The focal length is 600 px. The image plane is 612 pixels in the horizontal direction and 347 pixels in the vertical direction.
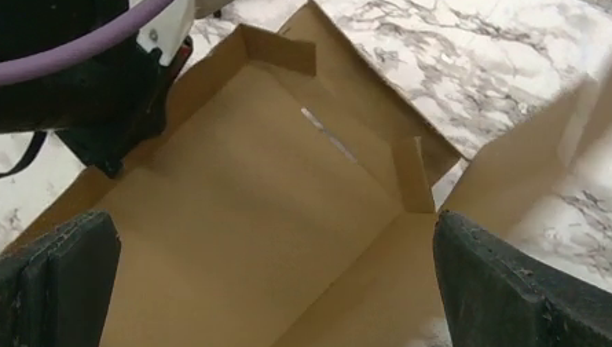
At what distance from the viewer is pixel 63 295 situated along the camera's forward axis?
4.55 inches

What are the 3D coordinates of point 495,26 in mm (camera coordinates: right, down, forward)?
(188, -146, 589)

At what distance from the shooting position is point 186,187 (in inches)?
18.85

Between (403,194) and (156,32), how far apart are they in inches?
9.93

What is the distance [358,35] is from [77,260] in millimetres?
519

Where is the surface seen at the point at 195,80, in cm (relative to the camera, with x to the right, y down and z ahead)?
(-8.6, -7.2, 45.9)

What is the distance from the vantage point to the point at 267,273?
1.563ft

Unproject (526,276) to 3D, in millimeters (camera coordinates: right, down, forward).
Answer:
(36, 17, 99)

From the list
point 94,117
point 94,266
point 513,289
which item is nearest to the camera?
point 513,289

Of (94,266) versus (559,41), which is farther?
(559,41)

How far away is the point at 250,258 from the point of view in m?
0.48

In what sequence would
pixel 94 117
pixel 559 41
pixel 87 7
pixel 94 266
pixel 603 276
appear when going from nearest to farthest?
pixel 94 266 → pixel 87 7 → pixel 94 117 → pixel 603 276 → pixel 559 41

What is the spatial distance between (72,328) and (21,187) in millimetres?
506

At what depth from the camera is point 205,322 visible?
0.47 meters

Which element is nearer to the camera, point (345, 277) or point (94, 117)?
point (94, 117)

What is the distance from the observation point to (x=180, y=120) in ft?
1.56

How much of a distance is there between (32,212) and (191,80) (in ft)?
0.74

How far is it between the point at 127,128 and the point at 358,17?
34.6 centimetres

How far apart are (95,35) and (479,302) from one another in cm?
17.3

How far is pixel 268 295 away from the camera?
47.3cm

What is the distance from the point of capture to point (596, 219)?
485 mm

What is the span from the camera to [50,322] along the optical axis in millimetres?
109

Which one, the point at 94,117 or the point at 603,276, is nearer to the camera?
the point at 94,117
